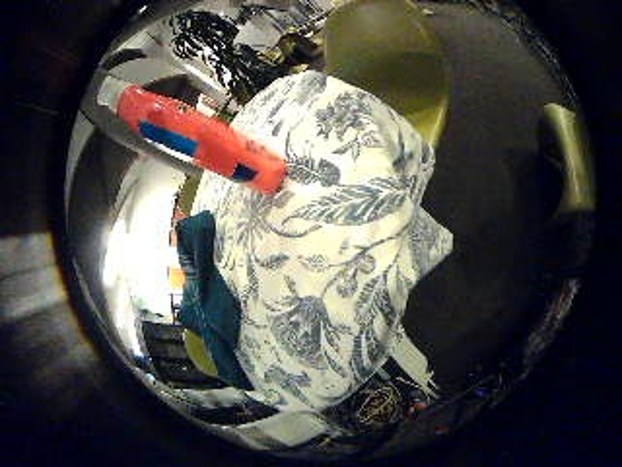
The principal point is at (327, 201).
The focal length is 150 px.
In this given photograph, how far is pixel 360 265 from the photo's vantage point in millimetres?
98

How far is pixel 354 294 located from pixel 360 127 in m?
0.144

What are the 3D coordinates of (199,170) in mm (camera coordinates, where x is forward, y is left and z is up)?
(1228, 1435, 271)

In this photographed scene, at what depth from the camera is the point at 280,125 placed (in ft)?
0.735

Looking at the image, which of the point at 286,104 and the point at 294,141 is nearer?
the point at 294,141

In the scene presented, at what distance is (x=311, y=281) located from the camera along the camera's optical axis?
0.373 ft

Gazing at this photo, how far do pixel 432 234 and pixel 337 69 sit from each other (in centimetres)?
67.4

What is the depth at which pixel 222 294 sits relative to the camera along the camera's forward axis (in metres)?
0.174

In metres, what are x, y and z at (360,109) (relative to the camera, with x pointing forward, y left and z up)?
(0.140, -0.031, 0.090)

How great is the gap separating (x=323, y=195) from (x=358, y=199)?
3.5 centimetres

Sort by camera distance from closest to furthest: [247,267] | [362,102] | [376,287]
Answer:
[376,287] → [362,102] → [247,267]

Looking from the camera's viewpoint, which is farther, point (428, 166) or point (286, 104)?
point (428, 166)

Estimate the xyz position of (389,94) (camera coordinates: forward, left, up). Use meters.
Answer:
(0.457, -0.219, 0.378)

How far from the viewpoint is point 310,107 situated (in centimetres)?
19.2

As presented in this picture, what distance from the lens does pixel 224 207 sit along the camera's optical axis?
0.878 ft

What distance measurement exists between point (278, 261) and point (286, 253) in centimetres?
1.5

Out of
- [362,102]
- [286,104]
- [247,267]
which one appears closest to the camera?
[362,102]

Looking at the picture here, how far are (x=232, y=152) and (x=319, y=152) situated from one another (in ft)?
0.283

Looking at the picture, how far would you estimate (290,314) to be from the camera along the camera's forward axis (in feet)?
0.373

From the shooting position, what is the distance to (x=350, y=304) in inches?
3.59

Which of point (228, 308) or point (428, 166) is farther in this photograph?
point (428, 166)

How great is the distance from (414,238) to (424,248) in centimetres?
3.5

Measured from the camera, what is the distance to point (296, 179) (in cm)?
16.0
